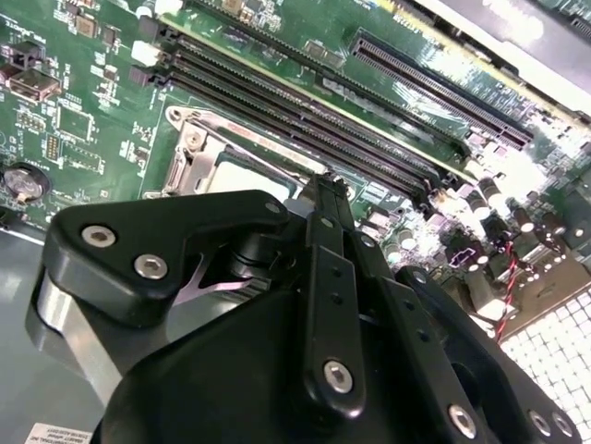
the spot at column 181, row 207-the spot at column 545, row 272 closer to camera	the spot at column 181, row 207
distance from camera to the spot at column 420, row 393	7 cm
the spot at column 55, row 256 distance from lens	7 cm
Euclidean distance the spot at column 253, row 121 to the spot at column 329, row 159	4 cm
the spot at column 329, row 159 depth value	18 cm
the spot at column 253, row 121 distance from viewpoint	17 cm
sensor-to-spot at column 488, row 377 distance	9 cm
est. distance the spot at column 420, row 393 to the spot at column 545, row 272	17 cm
